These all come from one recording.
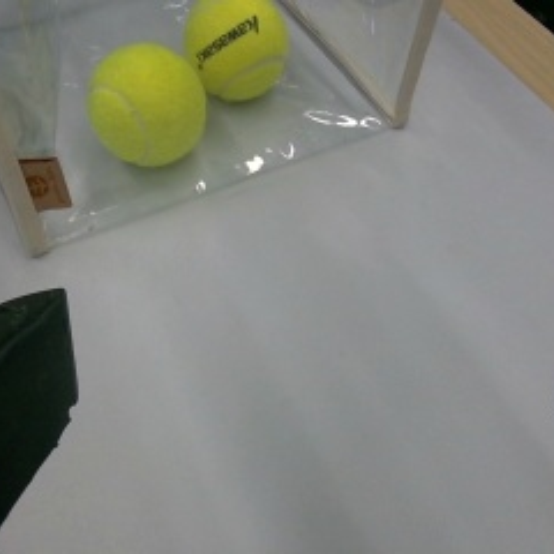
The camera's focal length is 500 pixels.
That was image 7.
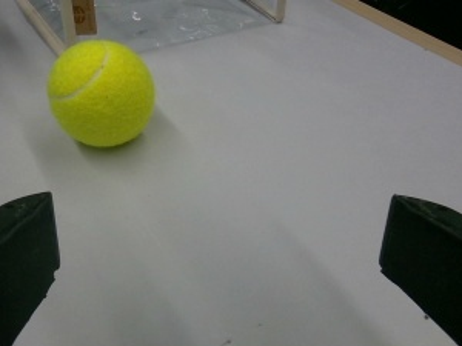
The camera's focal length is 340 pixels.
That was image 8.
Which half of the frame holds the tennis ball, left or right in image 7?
left
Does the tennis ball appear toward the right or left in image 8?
left
